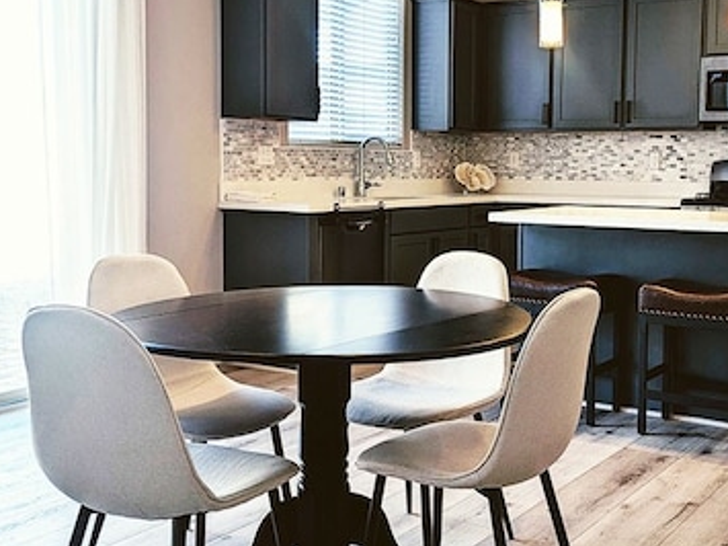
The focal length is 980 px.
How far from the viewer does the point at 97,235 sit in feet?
14.9

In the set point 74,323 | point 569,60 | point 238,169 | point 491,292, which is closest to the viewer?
point 74,323

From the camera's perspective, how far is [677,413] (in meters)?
4.30

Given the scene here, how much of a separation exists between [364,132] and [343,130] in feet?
0.75

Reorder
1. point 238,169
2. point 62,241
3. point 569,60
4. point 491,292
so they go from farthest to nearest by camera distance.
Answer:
1. point 569,60
2. point 238,169
3. point 62,241
4. point 491,292

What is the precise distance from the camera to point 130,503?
1.97m

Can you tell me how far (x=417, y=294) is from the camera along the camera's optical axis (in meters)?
2.89

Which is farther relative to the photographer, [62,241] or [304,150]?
[304,150]

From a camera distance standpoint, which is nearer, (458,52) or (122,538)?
(122,538)

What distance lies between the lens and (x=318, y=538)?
2.53 m

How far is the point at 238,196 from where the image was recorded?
541 centimetres

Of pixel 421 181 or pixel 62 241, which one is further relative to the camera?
pixel 421 181

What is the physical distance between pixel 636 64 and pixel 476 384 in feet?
13.3

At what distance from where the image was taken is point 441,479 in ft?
6.93

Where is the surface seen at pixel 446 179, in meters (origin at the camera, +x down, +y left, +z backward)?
(-0.69, -0.61, -7.23)

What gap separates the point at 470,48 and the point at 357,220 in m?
2.15

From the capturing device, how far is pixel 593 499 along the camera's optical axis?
326 centimetres

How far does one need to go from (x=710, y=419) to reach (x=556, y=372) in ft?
7.98

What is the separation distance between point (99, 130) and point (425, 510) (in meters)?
2.65

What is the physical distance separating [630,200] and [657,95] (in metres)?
0.72

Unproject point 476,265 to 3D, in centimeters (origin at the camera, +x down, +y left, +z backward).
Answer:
(-2, -35, -302)

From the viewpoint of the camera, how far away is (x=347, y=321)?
2.43 m

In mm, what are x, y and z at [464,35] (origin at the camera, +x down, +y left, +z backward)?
(-1651, -701, -6730)
